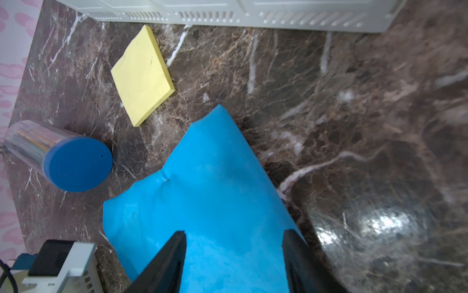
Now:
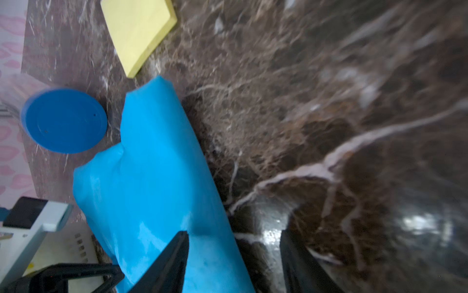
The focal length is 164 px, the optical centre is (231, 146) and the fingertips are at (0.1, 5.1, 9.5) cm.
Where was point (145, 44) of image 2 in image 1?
[150, 105]
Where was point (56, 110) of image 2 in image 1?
[73, 156]
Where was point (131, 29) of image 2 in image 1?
[138, 93]
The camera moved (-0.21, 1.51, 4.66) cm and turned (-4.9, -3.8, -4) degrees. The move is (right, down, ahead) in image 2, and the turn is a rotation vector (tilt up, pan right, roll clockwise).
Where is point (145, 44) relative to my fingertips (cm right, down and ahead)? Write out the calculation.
Same point in image 1: (150, 105)
Lens distortion: small, but non-square pixels can throw off triangulation
Estimated depth ≈ 13.9 cm
Right of the camera ≈ -7.4 cm
Down from the camera ≈ -8.1 cm
From the fingertips = (right, down, depth) - fingertips = (-7.4, -8.1, 13.9) - (0.1, 5.1, 9.5) = (-7.5, -13.2, 4.4) cm
Between the fingers? no
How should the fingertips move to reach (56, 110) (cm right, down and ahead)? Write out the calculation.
Same point in image 1: (73, 156)
Lens distortion: small
With the camera's turn undone = (73, 156) rotated by (4.9, 3.8, 4) degrees = (93, 132)
Parallax in x = 93 - 56 = 37 px
Pixels from centre = 93 - 231 = -138 px
Depth = (focal length * move right - pixels from centre * move ahead) / parallax = (164 * (-0.21) - (-138) * 4.66) / 37 = (-34.44 - (-643.08)) / 37 = 608.64 / 37 = 16.4 cm
Right of the camera ≈ -17.6 cm
Down from the camera ≈ -3.4 cm
From the fingertips = (right, down, depth) - fingertips = (-17.6, -3.4, 16.4) - (0.1, 5.1, 9.5) = (-17.7, -8.5, 6.9) cm
Between the fingers? no
